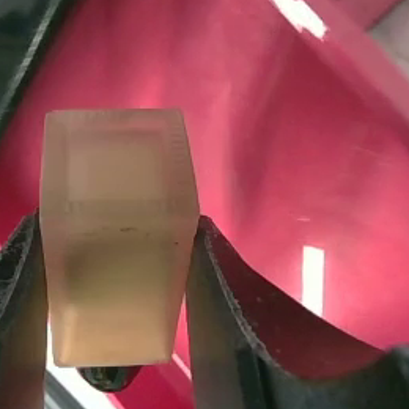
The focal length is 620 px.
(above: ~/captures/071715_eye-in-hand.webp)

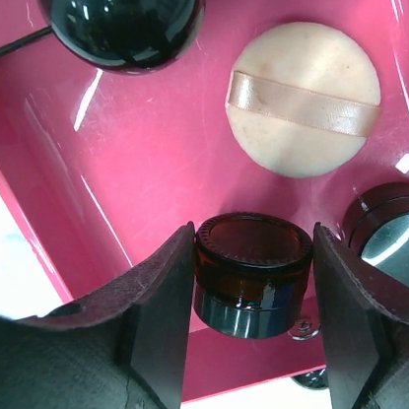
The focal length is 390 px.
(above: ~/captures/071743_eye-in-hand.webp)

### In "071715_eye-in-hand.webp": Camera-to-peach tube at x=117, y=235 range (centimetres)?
11.9cm.

